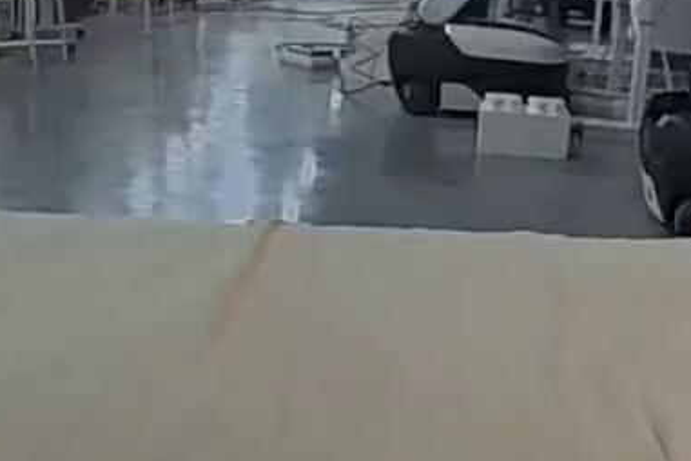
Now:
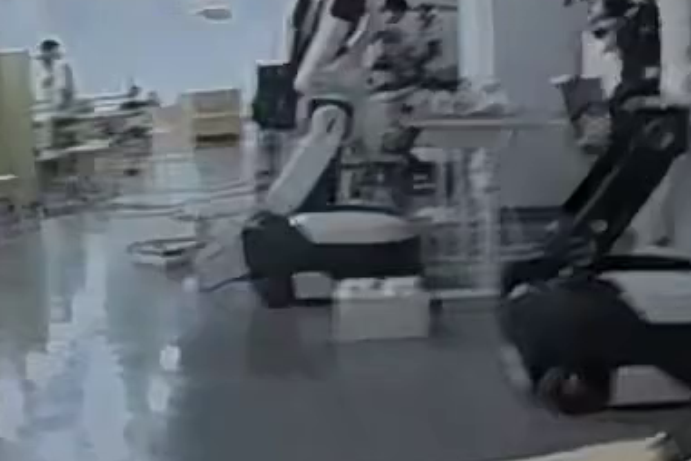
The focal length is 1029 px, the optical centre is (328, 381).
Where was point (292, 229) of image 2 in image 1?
[442, 37]
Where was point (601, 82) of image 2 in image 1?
out of view
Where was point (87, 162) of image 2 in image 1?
out of view
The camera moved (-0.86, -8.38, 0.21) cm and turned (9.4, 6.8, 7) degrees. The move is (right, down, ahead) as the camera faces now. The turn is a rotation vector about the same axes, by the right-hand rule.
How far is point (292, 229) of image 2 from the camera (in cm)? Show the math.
In image 1: (442, 37)
Lens distortion: too large to triangulate
Depth by eye ≈ 391.0 cm
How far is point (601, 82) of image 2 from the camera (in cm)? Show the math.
In image 1: out of view, so can't triangulate
Depth by eye ≈ 279.7 cm
